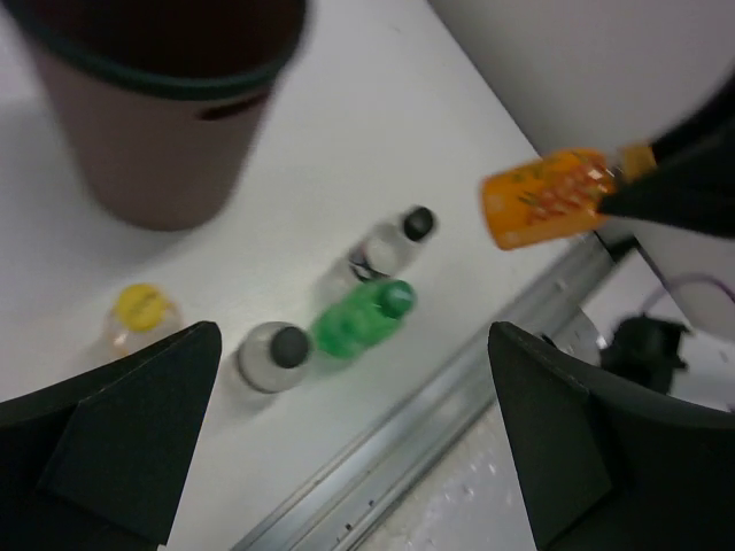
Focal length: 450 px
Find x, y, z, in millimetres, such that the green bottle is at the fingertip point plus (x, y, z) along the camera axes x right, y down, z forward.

[5, 12, 233]

